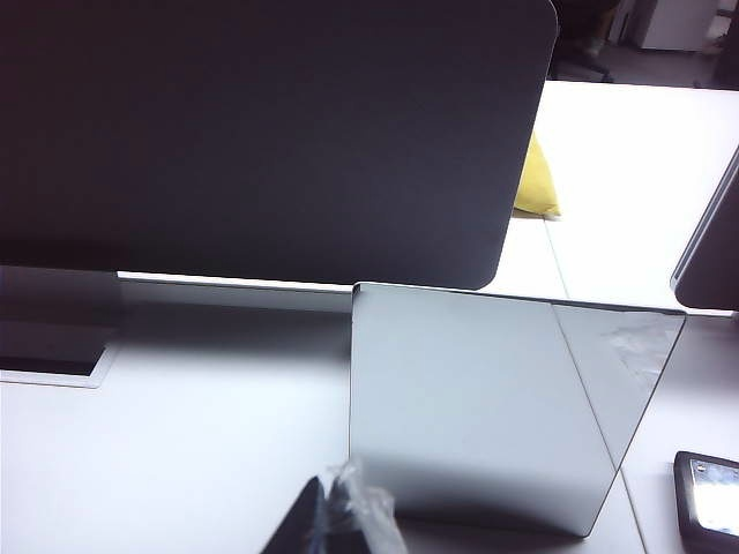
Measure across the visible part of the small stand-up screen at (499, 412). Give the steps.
Actual span ≈ 19.0 cm
Edges: (351, 399), (638, 426)
Span in the image = sqrt((638 - 351)^2 + (426 - 399)^2) = 288 px
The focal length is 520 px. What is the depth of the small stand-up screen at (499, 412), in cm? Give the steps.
Distance from the camera = focal length * actual span / span in the image = 520 * 19.0 / 288 = 34.3 cm
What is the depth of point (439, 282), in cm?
58.4
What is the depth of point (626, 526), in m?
0.437
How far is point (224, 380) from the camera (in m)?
0.542
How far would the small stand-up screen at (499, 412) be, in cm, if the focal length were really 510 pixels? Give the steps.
Distance from the camera = focal length * actual span / span in the image = 510 * 19.0 / 288 = 33.6 cm
